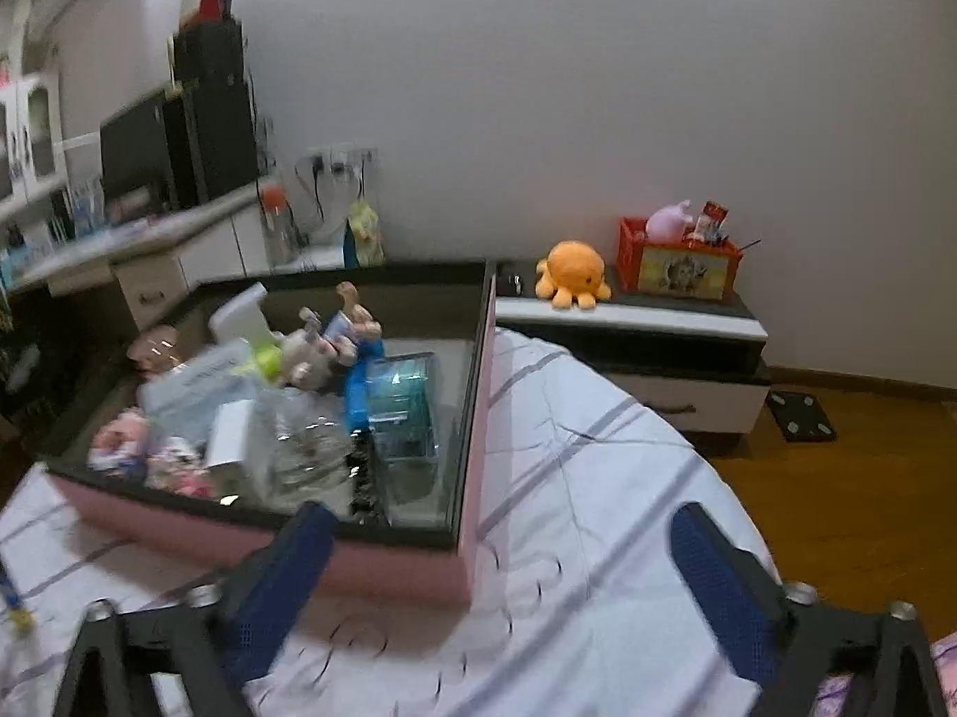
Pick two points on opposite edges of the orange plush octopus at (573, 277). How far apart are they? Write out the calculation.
Actual span ~ 16.9 cm
Edge pixels: (572, 308), (575, 240)
Apparent span = sqrt((575 - 572)**2 + (308 - 240)**2) = 68 px
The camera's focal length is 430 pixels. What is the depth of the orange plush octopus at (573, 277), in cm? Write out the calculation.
Depth = focal length * actual span / apparent span = 430 * 16.9 / 68 = 106.9 cm
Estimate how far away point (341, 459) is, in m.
0.223
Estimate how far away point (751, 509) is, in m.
0.983
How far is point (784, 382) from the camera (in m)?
1.410
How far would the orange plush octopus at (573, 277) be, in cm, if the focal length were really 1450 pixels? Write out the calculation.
Depth = focal length * actual span / apparent span = 1450 * 16.9 / 68 = 360.4 cm
